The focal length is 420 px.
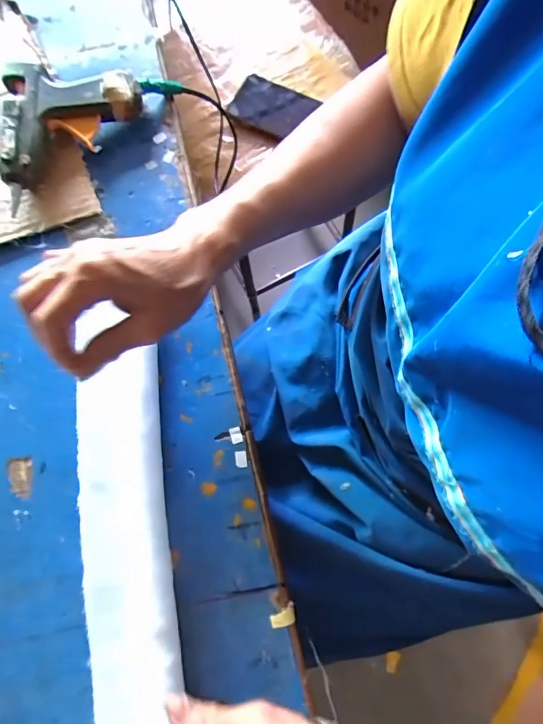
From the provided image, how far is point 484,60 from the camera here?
0.19m

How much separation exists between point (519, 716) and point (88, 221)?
1.06 meters

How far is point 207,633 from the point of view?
0.28m

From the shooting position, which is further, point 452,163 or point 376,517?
point 376,517

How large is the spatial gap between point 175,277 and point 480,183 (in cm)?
16.7

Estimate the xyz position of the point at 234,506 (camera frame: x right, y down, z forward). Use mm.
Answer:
(-27, 108, 308)

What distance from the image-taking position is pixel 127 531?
0.29 m

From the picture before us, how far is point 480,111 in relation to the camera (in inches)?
7.60

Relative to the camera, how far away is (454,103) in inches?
8.10

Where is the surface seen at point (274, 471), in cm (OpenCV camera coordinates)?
(0.3, 10.6, 39.6)

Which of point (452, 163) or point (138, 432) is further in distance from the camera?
point (138, 432)

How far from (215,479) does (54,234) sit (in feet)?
0.83

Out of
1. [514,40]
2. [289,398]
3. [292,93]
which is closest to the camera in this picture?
[514,40]

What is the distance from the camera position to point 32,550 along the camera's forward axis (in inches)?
12.08

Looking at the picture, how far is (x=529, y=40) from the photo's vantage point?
0.17 metres

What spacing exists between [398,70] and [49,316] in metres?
0.27

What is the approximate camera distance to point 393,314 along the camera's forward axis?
266 millimetres

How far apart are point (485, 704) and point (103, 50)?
4.184 feet

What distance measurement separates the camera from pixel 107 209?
0.38 meters

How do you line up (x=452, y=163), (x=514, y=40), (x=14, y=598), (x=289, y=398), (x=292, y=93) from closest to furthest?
(x=514, y=40)
(x=452, y=163)
(x=14, y=598)
(x=289, y=398)
(x=292, y=93)

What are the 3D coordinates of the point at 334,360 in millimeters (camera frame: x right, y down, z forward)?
(58, 0, 387)

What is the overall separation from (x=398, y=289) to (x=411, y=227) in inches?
1.48
